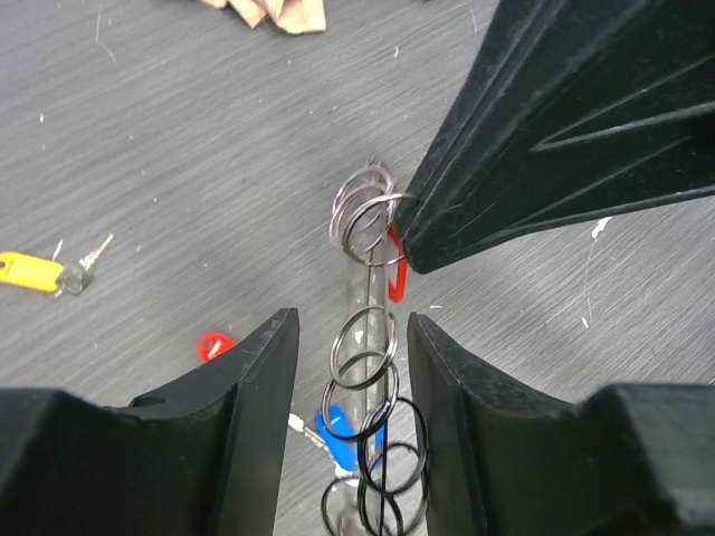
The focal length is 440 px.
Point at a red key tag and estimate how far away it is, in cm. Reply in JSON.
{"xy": [215, 343], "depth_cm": 31.4}
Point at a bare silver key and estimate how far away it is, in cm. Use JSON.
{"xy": [73, 279], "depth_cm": 32.4}
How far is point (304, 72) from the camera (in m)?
0.400
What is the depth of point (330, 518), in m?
0.298
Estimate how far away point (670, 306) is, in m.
0.366
